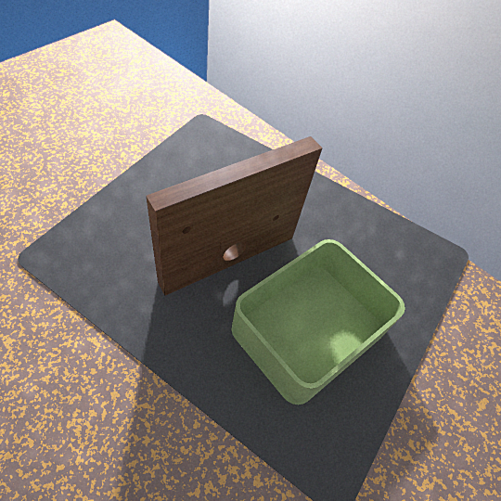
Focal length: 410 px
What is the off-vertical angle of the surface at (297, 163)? 1°
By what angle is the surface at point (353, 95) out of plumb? 0°
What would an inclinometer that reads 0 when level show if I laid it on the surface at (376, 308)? 90°
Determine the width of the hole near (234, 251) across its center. 31 millimetres
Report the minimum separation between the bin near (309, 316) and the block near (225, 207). 47 millimetres
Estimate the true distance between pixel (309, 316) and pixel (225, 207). 166 millimetres
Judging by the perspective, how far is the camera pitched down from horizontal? 54°
